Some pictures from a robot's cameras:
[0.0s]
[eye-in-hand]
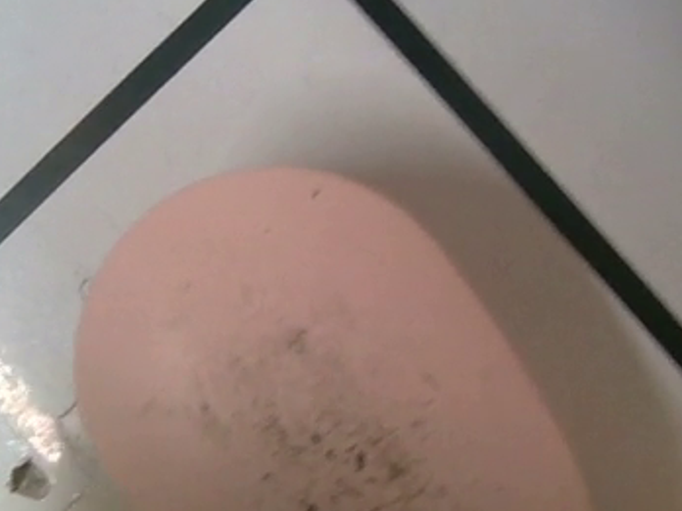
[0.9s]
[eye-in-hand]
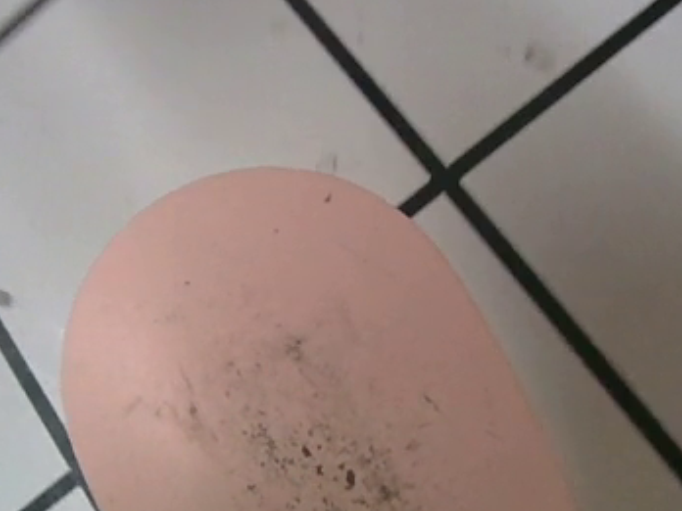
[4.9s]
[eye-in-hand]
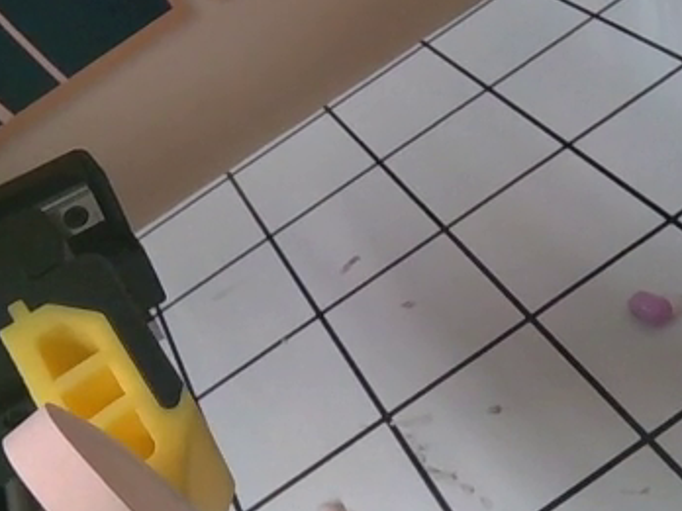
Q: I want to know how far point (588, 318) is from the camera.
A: Roughly 42.4 cm.
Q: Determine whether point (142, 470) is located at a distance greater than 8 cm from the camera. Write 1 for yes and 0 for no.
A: 1
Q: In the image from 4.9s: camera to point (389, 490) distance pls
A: Roughly 40.5 cm.
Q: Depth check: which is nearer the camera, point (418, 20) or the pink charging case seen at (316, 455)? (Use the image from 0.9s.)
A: Closer: the pink charging case seen at (316, 455)
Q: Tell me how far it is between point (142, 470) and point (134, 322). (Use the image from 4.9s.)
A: Around 4.7 cm, point to point.
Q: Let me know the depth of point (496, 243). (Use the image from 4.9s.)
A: Its depth is about 48.9 cm.
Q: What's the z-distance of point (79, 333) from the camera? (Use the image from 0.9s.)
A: It's roughly 7.1 cm from the lens.
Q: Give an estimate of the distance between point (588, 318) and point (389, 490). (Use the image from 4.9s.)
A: My estimate is 14.5 cm.
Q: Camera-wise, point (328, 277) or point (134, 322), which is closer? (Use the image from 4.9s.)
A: Point (134, 322), it seems.
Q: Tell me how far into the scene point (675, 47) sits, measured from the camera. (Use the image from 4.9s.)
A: Somewhere near 53.9 cm.
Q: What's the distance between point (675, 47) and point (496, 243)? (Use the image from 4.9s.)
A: Roughly 19.7 cm in a straight line.
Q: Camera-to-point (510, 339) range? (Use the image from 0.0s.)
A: Maybe 9.6 cm.
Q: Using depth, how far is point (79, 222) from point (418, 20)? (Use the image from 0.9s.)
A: Around 8.8 cm.
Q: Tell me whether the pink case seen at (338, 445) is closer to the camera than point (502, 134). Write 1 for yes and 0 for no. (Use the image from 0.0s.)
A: 1
